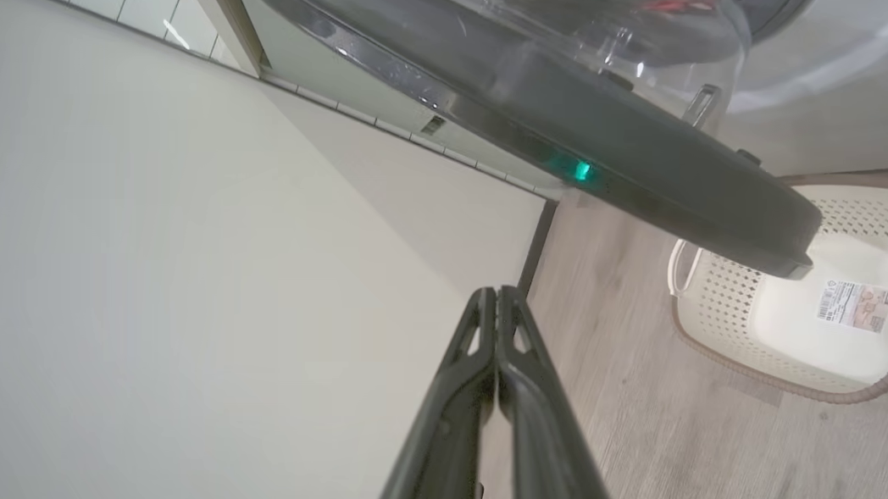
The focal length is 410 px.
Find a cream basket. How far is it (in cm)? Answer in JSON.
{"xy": [846, 335], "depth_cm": 54.0}
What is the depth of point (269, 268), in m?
1.100
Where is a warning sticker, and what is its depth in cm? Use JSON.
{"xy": [854, 303], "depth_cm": 54.3}
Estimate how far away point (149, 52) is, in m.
0.924
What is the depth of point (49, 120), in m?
0.880
